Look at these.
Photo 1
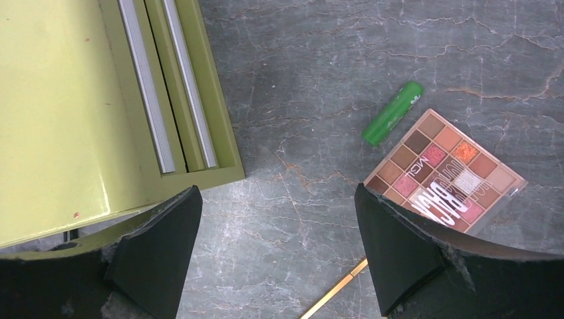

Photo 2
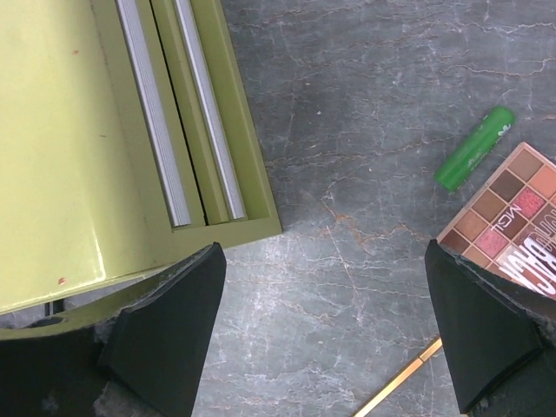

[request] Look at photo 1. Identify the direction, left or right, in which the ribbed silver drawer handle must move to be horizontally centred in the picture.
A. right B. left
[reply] A
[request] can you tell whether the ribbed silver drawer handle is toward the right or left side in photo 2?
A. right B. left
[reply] B
